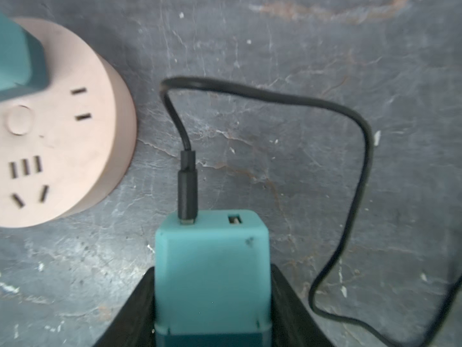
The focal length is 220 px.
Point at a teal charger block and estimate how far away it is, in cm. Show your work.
Position in the image: (212, 273)
Endpoints: (154, 279), (270, 278)
Size in the image = √((270 − 154)² + (279 − 278)²) = 116 px
Actual size ≈ 3.9 cm
Depth = focal length × actual size ÷ size in the image = 220 × 3.9 ÷ 116 = 7.4 cm
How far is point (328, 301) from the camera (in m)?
0.129
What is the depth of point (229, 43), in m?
0.138
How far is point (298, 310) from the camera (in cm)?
6.6
